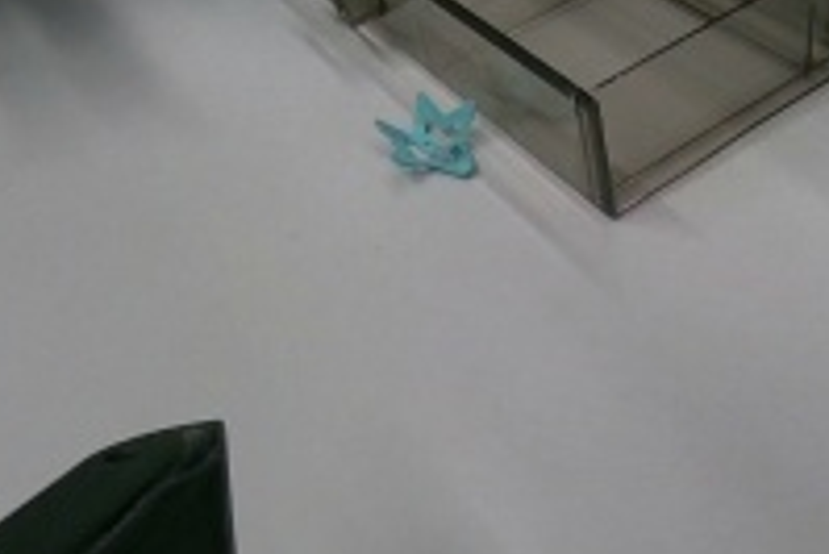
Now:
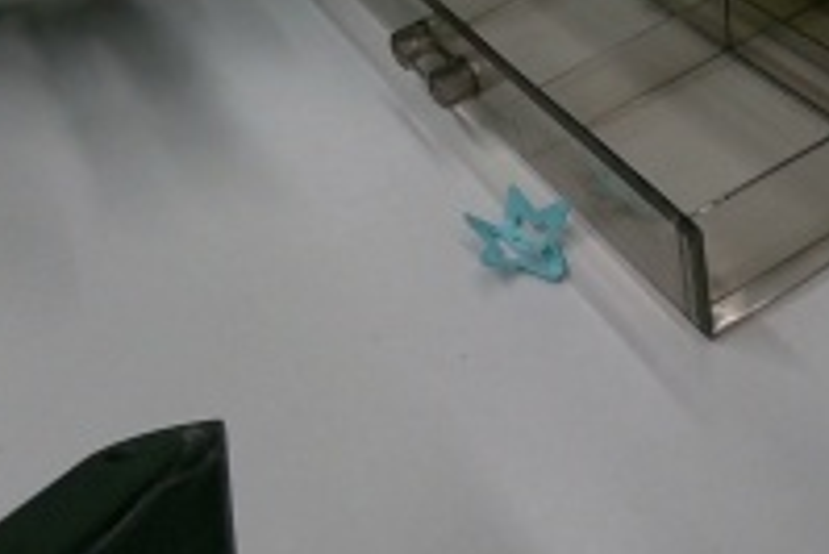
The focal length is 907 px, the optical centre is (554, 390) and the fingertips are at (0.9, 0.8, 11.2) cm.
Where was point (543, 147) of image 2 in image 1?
[449, 60]
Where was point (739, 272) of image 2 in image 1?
[638, 159]
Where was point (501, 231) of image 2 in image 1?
[412, 137]
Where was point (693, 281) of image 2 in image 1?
[593, 154]
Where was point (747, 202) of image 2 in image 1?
[642, 87]
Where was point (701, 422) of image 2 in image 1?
[608, 290]
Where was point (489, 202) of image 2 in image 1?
[398, 112]
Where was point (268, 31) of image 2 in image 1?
out of view
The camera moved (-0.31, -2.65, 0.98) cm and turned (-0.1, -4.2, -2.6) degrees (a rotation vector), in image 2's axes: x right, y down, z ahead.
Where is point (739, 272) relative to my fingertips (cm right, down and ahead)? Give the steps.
Match in image 1: (638, 159)
Lens distortion: small
With the camera's turn undone = (638, 159) rotated by (0.1, 4.2, 2.6) degrees = (716, 161)
Parallax in y = 161 - 272 = -111 px
Pixels from centre = 161 - 390 = -229 px
Depth = (focal length * move down - pixels from centre * move ahead) / parallax = (907 * (-2.65) - (-229) * 0.98) / (-111) = (-2403.55 - (-224.42)) / (-111) = -2179.13 / (-111) = 19.6 cm
Right of the camera = (x - centre x) * depth / focal length = (739 - 554) * 19.6 / 907 = 4.0 cm
Down from the camera = (y - centre y) * depth / focal length = (272 - 390) * 19.6 / 907 = -2.5 cm
Offset = (right, down, depth) - fingertips = (4.0, -2.5, 19.6) - (0.9, 0.8, 11.2) = (3.1, -3.3, 8.4) cm
Between the fingers? no
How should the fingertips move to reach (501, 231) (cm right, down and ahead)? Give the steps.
Match in image 1: (412, 137)
Lens distortion: small
With the camera's turn undone = (412, 137) rotated by (0.1, 4.2, 2.6) degrees = (491, 133)
Parallax in y = 133 - 231 = -98 px
Pixels from centre = 133 - 390 = -257 px
Depth = (focal length * move down - pixels from centre * move ahead) / parallax = (907 * (-2.65) - (-257) * 0.98) / (-98) = (-2403.55 - (-251.86)) / (-98) = -2151.69 / (-98) = 22.0 cm
Right of the camera = (x - centre x) * depth / focal length = (501 - 554) * 22.0 / 907 = -1.3 cm
Down from the camera = (y - centre y) * depth / focal length = (231 - 390) * 22.0 / 907 = -3.9 cm
Offset = (right, down, depth) - fingertips = (-1.3, -3.9, 22.0) - (0.9, 0.8, 11.2) = (-2.2, -4.7, 10.8) cm
Between the fingers? no
